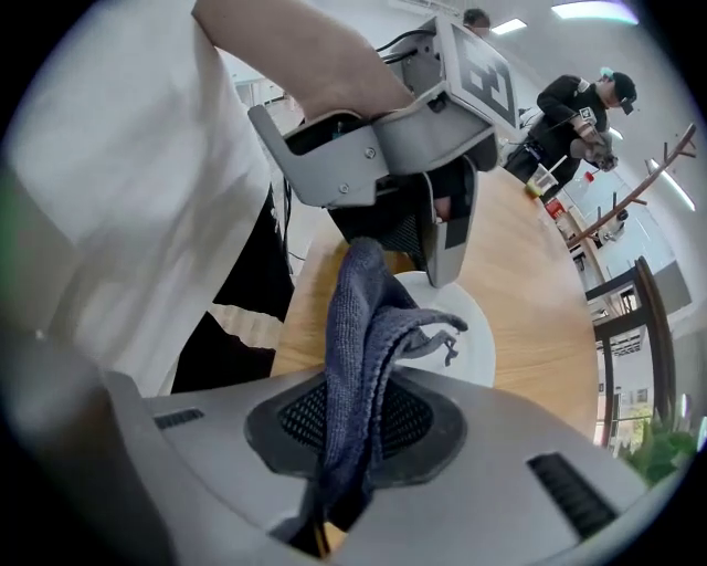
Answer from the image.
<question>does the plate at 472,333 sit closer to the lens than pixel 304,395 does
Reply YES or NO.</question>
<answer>NO</answer>
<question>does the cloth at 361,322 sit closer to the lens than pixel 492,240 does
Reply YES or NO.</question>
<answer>YES</answer>
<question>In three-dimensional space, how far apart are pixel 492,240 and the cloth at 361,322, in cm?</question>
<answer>27 centimetres</answer>
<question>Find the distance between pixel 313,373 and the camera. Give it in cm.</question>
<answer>8 centimetres</answer>
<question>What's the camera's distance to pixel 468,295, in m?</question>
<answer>0.16 metres</answer>
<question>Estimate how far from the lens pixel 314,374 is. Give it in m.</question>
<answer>0.08 metres</answer>
